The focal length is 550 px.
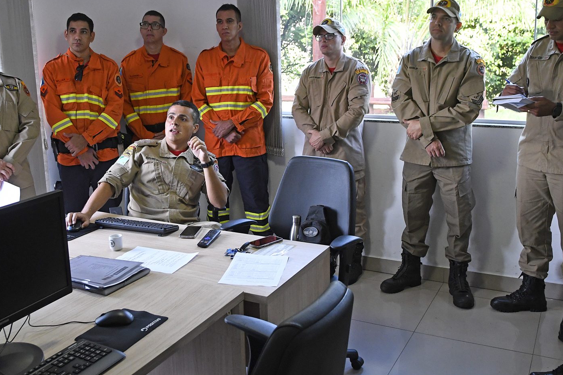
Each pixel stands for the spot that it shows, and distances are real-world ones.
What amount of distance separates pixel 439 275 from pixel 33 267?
3.01 m

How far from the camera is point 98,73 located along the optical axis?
164 inches

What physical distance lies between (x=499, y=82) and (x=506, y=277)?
1332 mm

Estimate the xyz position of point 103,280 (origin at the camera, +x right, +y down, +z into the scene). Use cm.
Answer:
(-63, 33, 198)

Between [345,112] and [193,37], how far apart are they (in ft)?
5.00

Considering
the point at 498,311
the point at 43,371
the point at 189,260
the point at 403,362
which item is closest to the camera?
the point at 43,371

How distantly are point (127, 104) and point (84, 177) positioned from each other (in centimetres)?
67

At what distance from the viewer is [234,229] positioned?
2876 mm

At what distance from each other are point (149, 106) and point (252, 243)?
94.3 inches

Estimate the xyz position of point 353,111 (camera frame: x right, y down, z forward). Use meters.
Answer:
(0.50, -0.53, 3.79)

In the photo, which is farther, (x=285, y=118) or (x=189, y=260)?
(x=285, y=118)

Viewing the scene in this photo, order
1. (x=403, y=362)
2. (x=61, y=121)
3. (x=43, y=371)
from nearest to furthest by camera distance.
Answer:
(x=43, y=371), (x=403, y=362), (x=61, y=121)

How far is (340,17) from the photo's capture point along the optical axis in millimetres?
4135

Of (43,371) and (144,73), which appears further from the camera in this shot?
(144,73)

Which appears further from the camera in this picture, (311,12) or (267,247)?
(311,12)

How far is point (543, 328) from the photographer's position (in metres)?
3.22

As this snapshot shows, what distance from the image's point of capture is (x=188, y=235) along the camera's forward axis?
8.22 ft

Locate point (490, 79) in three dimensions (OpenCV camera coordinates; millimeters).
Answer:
(1442, -749, 3761)

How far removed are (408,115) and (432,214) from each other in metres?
0.78

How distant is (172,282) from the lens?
2.02m

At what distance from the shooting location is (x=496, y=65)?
147 inches

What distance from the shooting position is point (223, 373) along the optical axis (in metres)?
2.10

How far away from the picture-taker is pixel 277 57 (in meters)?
4.19
